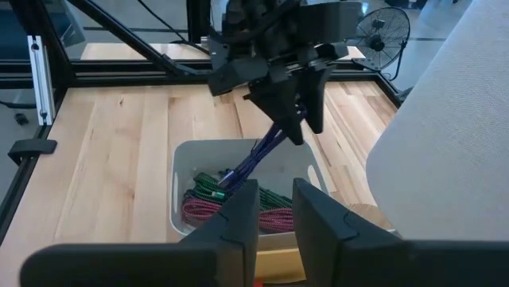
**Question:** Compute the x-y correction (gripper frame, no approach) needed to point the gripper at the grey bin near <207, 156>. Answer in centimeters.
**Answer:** left: 7.6 and down: 9.2

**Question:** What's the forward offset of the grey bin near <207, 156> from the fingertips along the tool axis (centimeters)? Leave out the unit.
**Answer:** 25.0

